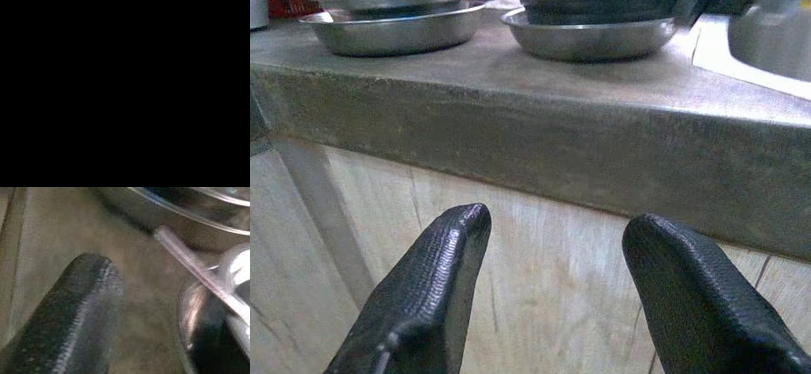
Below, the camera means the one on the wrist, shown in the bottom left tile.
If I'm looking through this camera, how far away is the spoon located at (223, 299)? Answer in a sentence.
The spoon located at (223, 299) appears at a camera distance of 16.8 cm.

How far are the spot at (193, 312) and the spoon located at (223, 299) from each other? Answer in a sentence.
The segment joining the spot at (193, 312) and the spoon located at (223, 299) has a length of 3.1 cm.

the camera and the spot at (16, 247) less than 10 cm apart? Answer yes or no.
no

